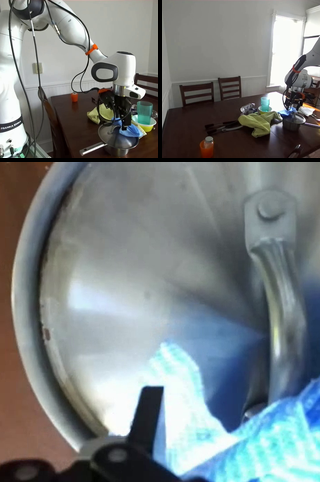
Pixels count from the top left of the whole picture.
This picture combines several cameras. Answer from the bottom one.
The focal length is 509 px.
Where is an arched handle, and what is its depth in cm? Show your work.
Pixel: (283, 301)
Edge pixels: (268, 189), (285, 396)
Span in the image = √((285 - 268)² + (396 - 189)²) = 208 px
Physical span ≈ 7.2 cm
Distance = focal length × physical span / span in the image = 509 × 7.2 / 208 = 17.6 cm
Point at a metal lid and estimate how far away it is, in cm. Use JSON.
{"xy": [150, 225], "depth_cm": 18.5}
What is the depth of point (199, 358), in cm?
19.8
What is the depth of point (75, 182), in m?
0.181
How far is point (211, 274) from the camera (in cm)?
18.9
